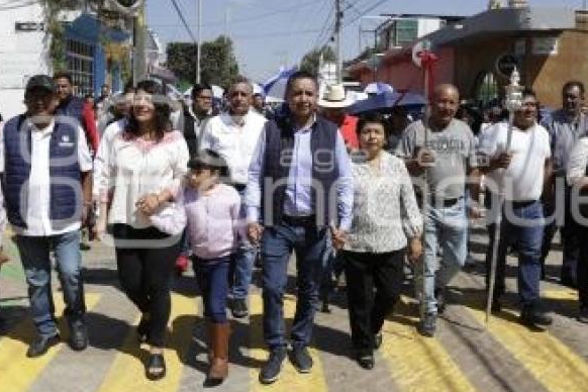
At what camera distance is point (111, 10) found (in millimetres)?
18774

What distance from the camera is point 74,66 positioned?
723 inches

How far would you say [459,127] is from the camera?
19.0 feet

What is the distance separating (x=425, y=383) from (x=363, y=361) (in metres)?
0.46

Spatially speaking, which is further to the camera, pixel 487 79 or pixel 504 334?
pixel 487 79

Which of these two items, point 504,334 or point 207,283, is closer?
point 207,283

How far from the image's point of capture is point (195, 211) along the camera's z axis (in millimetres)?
4759

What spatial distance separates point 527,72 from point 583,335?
14426 millimetres

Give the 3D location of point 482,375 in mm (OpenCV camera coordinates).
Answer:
(1261, 1199, 4934)

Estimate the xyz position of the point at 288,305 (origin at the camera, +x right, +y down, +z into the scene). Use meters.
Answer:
(-0.05, 0.97, 6.57)

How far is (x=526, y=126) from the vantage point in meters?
6.07

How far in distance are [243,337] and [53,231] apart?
5.35 feet

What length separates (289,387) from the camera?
185 inches

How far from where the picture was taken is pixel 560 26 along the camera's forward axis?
1800 centimetres

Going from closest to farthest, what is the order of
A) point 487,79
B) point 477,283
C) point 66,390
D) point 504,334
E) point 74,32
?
1. point 66,390
2. point 504,334
3. point 477,283
4. point 74,32
5. point 487,79

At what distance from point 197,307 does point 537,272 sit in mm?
2875

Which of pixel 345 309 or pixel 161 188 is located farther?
pixel 345 309

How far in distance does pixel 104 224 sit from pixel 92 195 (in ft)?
1.23

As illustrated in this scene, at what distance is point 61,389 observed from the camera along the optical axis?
4.60 metres

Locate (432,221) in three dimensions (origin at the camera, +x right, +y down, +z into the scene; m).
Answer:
(1.09, 0.20, 5.75)

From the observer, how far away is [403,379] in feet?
15.9

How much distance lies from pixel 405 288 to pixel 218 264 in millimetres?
2760

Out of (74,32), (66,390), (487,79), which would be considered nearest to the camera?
(66,390)
